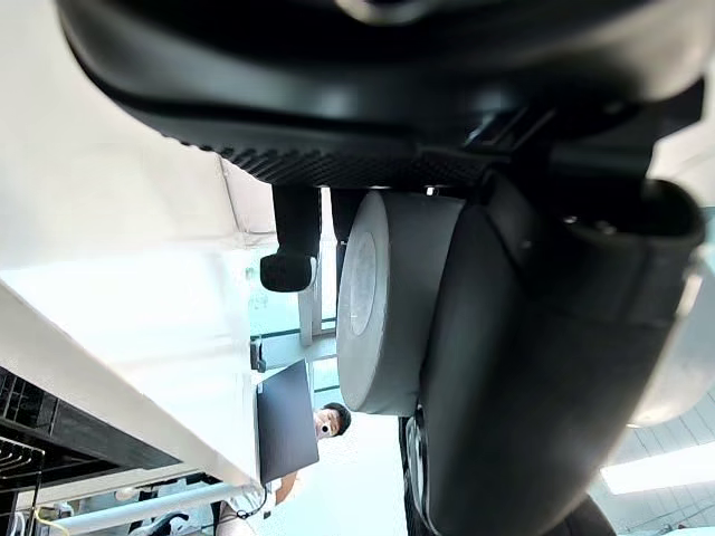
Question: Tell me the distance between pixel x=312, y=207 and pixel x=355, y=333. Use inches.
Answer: About 2 in, straight-line.

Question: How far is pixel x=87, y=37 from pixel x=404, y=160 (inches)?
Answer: It's about 2 in.

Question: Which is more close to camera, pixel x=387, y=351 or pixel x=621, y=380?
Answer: Pixel x=621, y=380 sits closer.

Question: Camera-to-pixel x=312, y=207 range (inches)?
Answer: Estimated at 5 in.

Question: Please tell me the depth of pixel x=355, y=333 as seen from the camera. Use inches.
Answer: 3 in or so.

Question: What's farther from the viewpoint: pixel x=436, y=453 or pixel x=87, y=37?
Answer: Pixel x=436, y=453 is further away.

